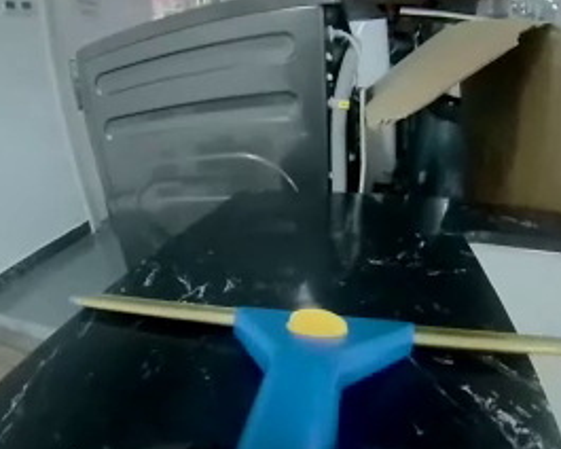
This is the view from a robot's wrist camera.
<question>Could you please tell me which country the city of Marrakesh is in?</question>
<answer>Marrakesh is in Morocco.</answer>
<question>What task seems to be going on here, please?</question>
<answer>Someone or something appears to be wiping down a surface with a squeegee.</answer>
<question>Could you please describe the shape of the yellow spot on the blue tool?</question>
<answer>The yellow spot is oval.</answer>
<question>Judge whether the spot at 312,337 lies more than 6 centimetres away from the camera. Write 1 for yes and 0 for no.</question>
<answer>1</answer>
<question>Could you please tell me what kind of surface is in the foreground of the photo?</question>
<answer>A glossy black surface with white veining.</answer>
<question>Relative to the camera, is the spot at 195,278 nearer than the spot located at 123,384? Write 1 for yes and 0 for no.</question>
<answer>0</answer>
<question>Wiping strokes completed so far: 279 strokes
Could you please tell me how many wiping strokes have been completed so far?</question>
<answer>So far, 279 wiping strokes have been completed.</answer>
